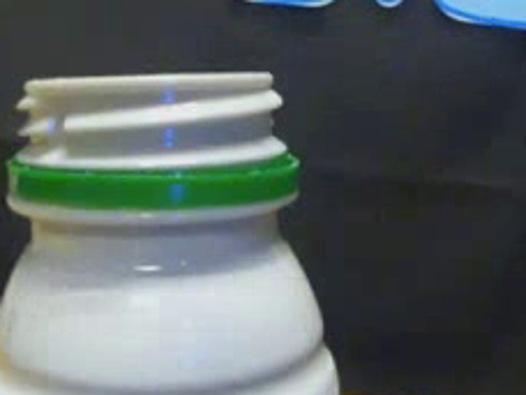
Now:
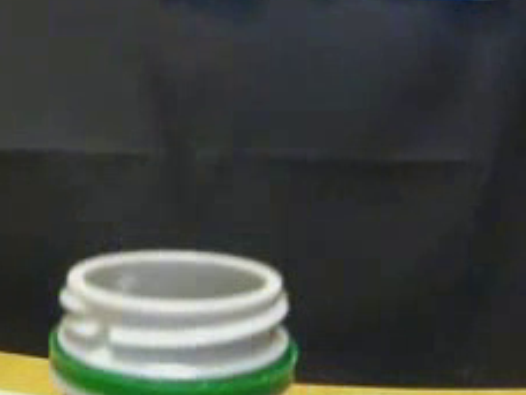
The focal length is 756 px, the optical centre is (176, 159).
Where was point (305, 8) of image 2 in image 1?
[371, 28]
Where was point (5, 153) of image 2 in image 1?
hidden
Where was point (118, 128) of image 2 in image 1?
hidden
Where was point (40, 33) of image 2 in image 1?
[112, 37]
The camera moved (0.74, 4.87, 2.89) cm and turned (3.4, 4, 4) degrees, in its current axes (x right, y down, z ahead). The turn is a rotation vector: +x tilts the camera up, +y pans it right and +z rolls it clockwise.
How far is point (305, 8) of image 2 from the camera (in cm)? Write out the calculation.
Match in image 1: (371, 28)
Lens distortion: too large to triangulate
Depth by eye ≈ 67.1 cm
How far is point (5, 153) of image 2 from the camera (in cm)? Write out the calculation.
Match in image 1: hidden, so can't triangulate
Depth by eye ≈ 70.2 cm
